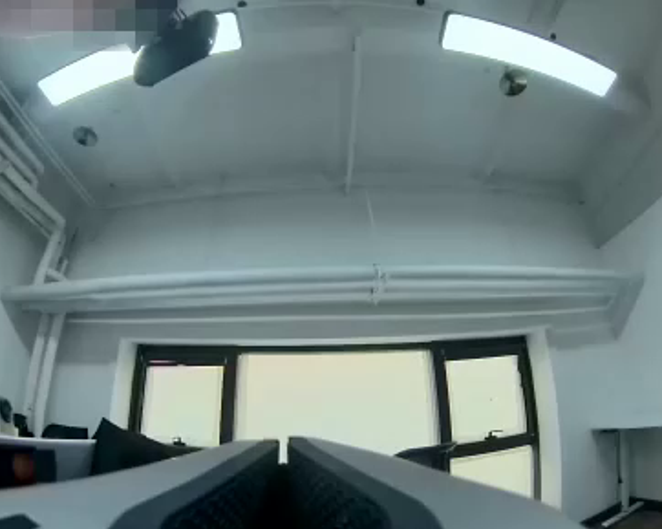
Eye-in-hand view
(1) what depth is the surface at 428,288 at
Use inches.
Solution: Approximately 71.0 inches.
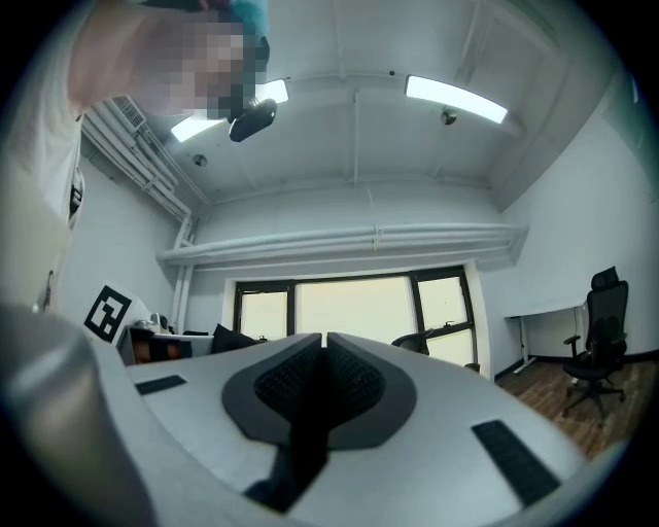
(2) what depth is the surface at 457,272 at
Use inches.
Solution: Approximately 77.8 inches.
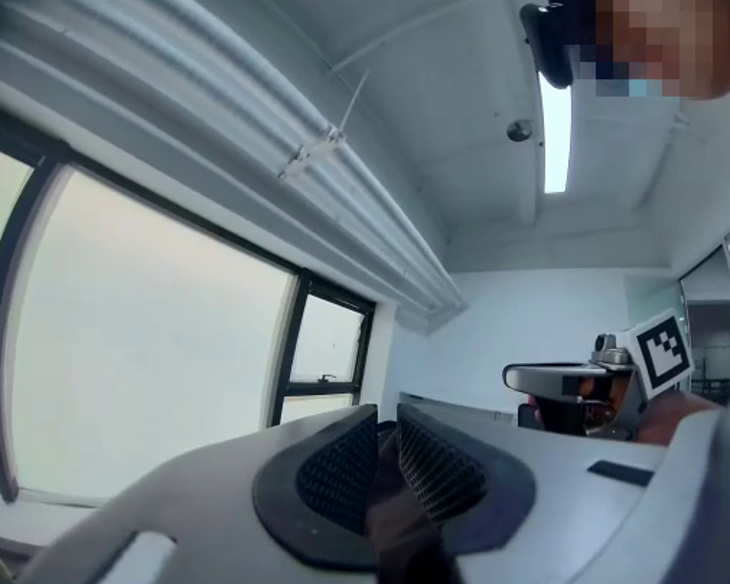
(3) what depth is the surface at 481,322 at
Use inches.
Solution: Approximately 95.0 inches.
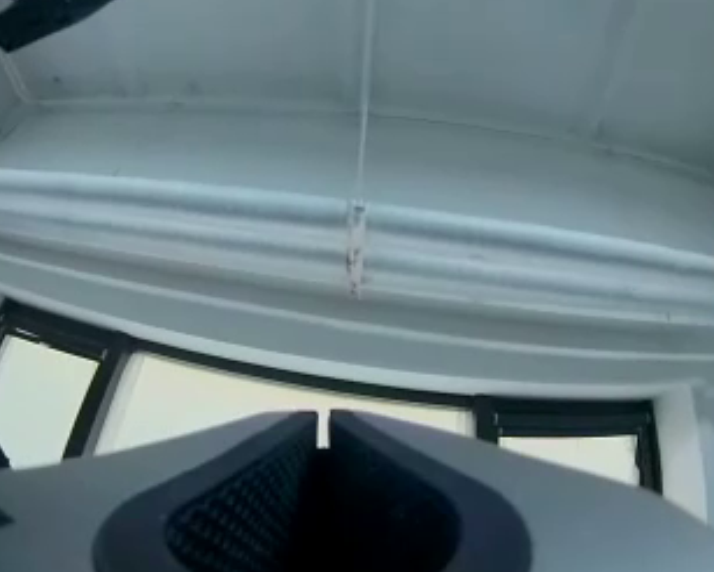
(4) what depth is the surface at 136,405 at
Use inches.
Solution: Approximately 56.1 inches.
